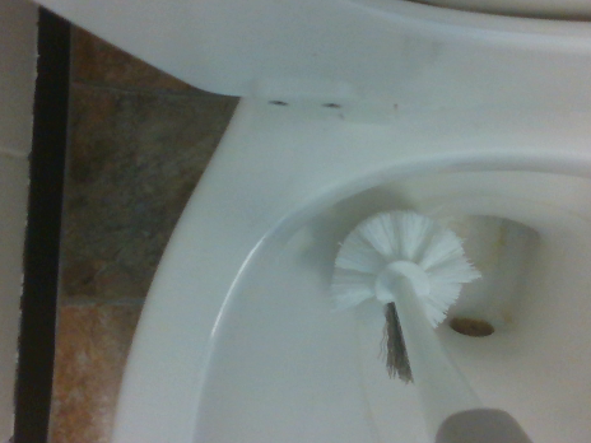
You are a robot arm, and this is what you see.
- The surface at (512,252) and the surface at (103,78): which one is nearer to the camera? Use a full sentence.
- For the surface at (512,252) versus the surface at (103,78), closer to the camera is the surface at (512,252).
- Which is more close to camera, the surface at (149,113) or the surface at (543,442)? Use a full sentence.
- Between the surface at (149,113) and the surface at (543,442), the one that comes first in depth is the surface at (543,442).
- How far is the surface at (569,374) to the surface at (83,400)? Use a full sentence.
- The direct distance between the surface at (569,374) and the surface at (83,400) works out to 50.0 cm.
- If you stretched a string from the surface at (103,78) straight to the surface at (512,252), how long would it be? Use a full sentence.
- In the real scene, the surface at (103,78) and the surface at (512,252) are separated by 46.2 cm, point to point.
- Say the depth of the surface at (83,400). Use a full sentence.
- Looking through the camera, the surface at (83,400) is about 80.4 cm away.
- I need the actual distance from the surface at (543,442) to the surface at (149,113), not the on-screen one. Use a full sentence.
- The Euclidean distance from the surface at (543,442) to the surface at (149,113) measures 50.3 cm.
